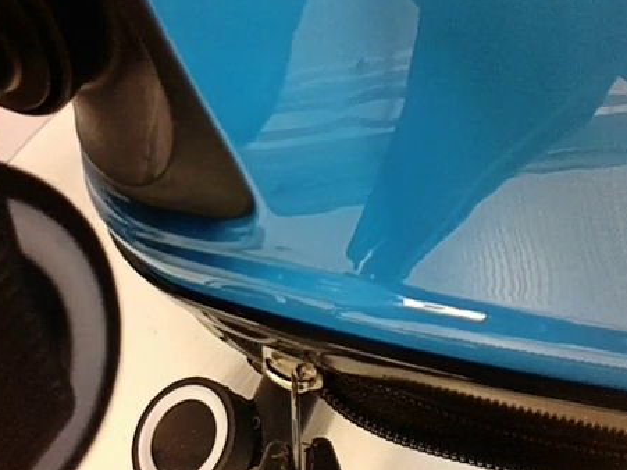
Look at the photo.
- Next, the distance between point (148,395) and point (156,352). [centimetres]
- Close to 2.6 centimetres.
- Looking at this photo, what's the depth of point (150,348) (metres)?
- It's about 0.262 metres away.
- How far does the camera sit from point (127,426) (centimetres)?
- I'd say 23.6 centimetres.
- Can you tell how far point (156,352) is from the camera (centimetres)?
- Estimated at 25.9 centimetres.
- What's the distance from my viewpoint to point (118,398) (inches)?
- Depth: 9.8 inches.
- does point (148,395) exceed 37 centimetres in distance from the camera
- nope
